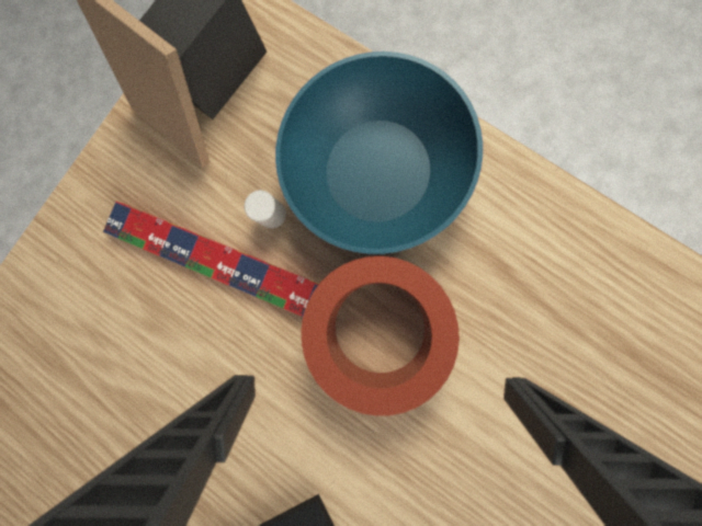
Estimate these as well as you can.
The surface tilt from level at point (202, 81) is 90°.
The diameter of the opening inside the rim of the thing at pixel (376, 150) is 147 mm.
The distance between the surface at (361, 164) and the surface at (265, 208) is 92 mm.
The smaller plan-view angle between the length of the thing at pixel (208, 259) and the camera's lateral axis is 22°.
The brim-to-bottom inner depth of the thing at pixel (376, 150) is 46 mm.
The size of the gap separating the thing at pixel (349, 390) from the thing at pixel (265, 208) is 68 mm.
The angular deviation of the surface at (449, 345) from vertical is 90°.
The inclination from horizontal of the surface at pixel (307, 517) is 0°.
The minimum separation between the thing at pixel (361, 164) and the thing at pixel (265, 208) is 14 mm.
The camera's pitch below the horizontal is 83°.
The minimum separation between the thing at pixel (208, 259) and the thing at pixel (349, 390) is 4 mm.
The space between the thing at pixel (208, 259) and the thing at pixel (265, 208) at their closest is 29 mm.
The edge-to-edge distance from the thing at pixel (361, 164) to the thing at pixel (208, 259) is 43 mm.
